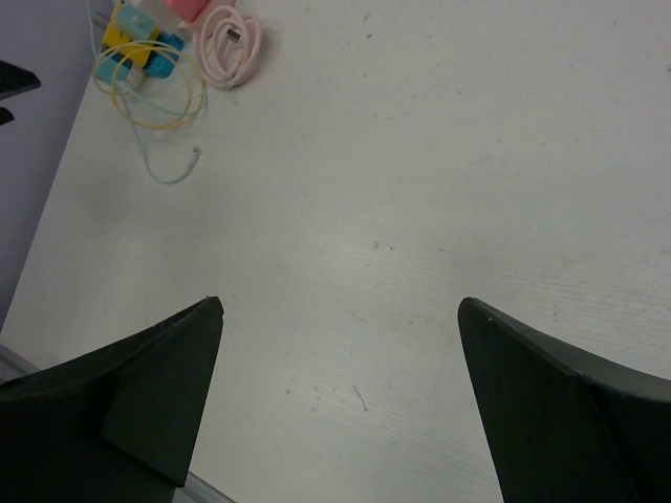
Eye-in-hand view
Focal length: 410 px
Estimate the depth separation of the surface at (77, 284) relative to the surface at (364, 149). Answer: About 0.193 meters.
Can you measure the surface at (63, 146) to the surface at (27, 233)? Answer: About 0.167 meters.
Nearer to camera: the surface at (365, 268), or the surface at (122, 403)? Answer: The surface at (122, 403).
